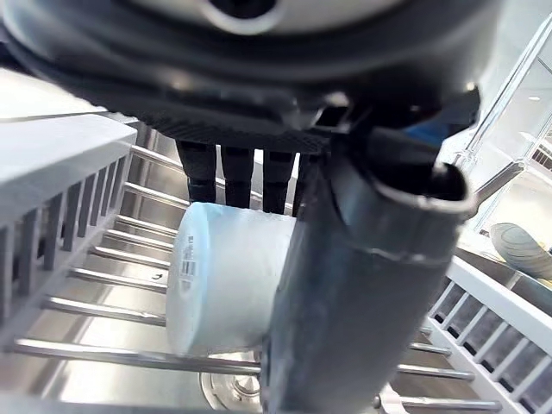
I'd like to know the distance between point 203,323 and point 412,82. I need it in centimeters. 8.9 centimeters
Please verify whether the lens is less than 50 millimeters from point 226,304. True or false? false
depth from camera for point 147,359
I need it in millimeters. 120 millimeters
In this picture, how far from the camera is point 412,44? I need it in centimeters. 4.0 centimeters
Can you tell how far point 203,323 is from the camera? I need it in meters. 0.089 meters
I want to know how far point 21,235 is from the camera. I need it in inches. 3.7 inches
